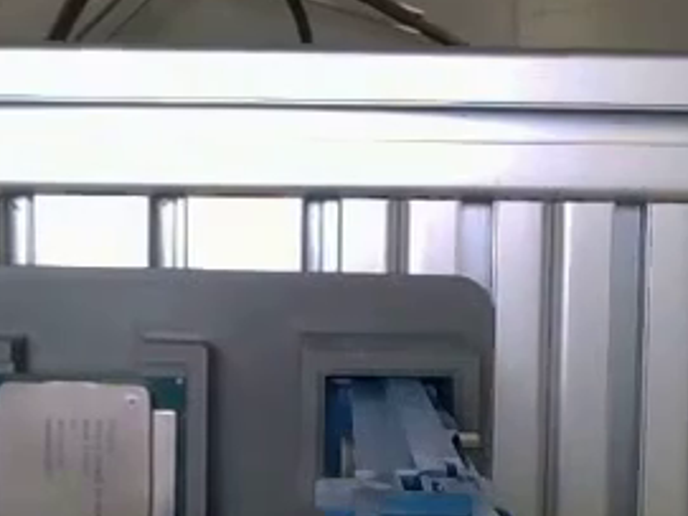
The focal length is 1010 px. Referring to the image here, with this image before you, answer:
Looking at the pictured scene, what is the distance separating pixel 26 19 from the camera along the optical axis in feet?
3.44

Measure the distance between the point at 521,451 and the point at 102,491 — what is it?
0.11 m

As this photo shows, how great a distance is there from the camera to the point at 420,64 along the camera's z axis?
0.846 feet

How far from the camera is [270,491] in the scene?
0.792 ft

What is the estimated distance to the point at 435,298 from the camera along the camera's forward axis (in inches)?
9.98

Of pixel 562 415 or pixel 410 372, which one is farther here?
pixel 562 415

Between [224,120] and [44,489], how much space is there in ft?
0.33

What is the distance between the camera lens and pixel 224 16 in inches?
41.19

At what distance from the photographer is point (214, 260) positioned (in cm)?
26.1

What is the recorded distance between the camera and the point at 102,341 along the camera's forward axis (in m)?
0.25

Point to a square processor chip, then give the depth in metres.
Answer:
[77, 466], 0.235 metres

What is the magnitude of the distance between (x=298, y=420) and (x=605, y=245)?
94 millimetres

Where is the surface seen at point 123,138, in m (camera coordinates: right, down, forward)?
(-0.056, -0.030, 0.256)

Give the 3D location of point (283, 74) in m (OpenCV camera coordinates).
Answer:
(-0.015, -0.046, 0.256)

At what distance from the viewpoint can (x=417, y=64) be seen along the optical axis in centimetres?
25.8

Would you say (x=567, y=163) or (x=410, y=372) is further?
(x=567, y=163)

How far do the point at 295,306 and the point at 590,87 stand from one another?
0.10m
